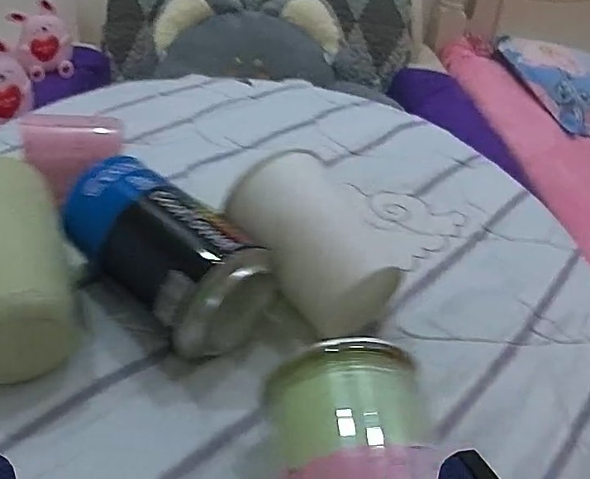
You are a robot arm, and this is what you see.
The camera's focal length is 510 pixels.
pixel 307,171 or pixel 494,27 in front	Pixel 307,171.
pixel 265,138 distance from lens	43 centimeters.
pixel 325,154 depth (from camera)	41 centimeters.
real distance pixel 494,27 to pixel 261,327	123 centimeters.
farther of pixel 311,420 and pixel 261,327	Pixel 261,327.
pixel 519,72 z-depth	108 centimeters.
